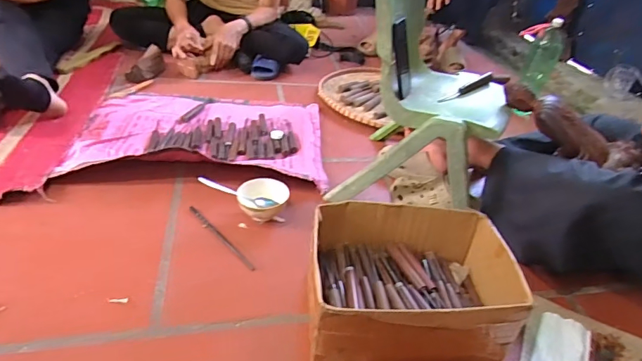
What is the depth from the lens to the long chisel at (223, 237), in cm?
88.7
